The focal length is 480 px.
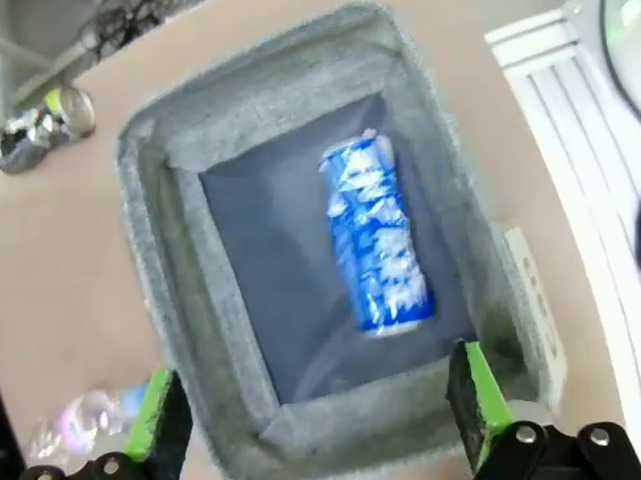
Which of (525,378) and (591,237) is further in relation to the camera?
(591,237)

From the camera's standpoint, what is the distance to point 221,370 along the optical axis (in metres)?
0.353

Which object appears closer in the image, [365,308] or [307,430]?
[365,308]

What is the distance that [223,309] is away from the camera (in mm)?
371

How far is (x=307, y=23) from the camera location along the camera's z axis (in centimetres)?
29.5

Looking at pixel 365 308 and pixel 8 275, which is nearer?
pixel 365 308

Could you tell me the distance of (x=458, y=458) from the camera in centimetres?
33.2

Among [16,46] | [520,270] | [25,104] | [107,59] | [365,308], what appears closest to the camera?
[520,270]

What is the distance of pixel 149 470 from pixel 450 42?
1.174ft

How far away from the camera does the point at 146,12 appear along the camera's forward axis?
1.447 meters

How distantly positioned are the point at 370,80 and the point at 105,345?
0.331 m

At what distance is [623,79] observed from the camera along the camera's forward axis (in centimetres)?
41.8

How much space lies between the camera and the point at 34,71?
5.149 ft

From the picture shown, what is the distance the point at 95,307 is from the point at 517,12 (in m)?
1.203

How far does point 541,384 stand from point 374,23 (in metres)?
0.252

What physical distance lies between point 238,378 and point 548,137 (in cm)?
38.7

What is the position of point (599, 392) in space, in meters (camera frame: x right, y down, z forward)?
(0.213, 0.114, 0.308)

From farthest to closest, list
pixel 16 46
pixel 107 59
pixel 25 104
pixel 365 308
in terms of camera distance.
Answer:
pixel 25 104 > pixel 16 46 > pixel 107 59 > pixel 365 308

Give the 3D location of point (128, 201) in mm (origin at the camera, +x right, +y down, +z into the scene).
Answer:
(-134, -27, 316)

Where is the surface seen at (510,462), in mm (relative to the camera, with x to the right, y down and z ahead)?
(40, 45, 86)

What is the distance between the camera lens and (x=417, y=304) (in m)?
0.294

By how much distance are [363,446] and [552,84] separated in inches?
16.16

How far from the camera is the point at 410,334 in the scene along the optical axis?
1.106 ft
